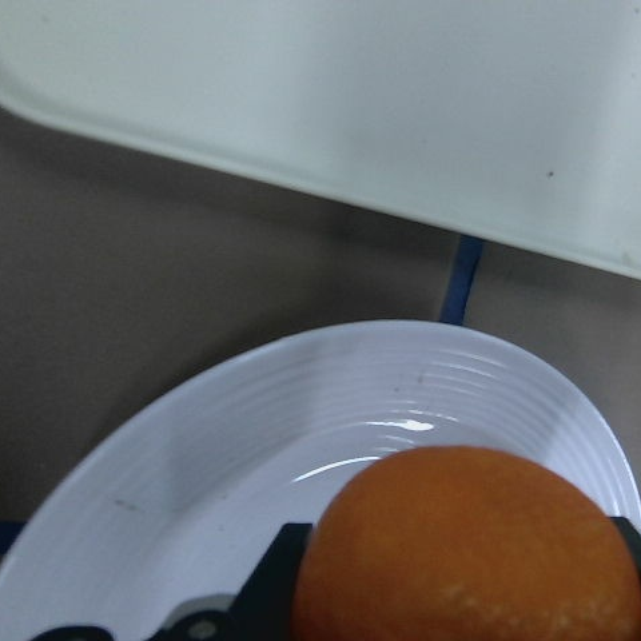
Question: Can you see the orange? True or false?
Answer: true

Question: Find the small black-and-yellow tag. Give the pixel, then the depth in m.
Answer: This image doesn't seem to have a small black-and-yellow tag in it.

